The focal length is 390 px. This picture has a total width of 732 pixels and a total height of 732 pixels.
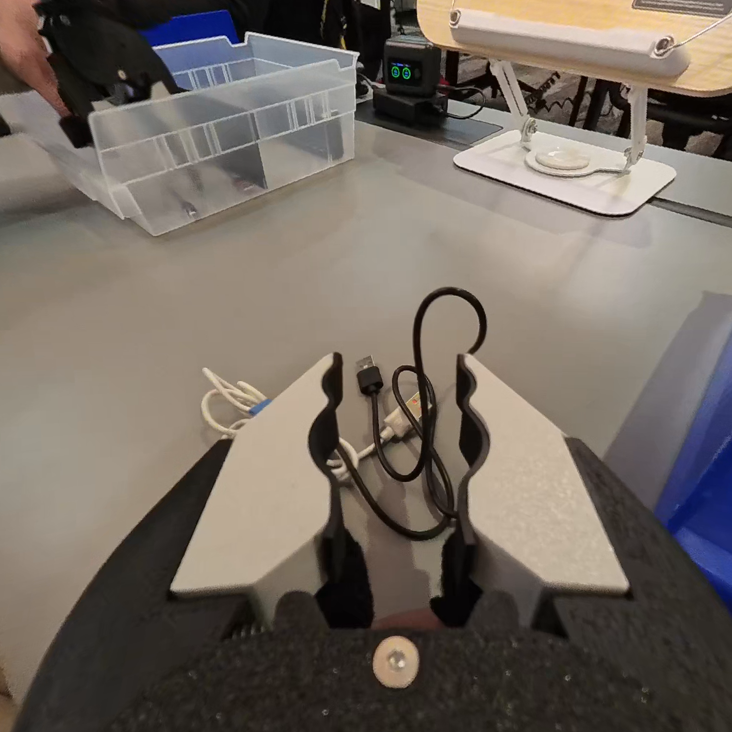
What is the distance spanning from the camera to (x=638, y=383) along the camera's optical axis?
0.23 metres

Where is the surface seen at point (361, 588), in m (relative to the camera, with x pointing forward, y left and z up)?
(0.164, 0.001, -0.100)

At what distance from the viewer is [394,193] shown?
446 millimetres

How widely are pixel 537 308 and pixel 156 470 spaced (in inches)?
10.86

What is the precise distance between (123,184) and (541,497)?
1.368 ft

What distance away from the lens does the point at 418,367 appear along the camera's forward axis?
217 mm

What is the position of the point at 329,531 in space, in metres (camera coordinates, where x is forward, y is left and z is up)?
(0.070, 0.006, -0.031)

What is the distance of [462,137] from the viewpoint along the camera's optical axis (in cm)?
55.9

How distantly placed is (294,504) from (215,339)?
9.48 inches

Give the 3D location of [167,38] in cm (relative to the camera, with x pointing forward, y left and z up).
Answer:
(78.7, 34.9, 58.2)

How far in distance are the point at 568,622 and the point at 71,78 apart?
484 mm

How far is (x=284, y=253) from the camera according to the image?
0.37 m

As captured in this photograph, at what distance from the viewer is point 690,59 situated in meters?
0.28

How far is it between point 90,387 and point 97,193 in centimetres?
25.5

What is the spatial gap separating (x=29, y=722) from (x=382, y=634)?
44 millimetres

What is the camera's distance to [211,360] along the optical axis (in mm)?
279

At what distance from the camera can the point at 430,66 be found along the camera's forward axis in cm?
57.3

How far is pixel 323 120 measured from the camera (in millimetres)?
457
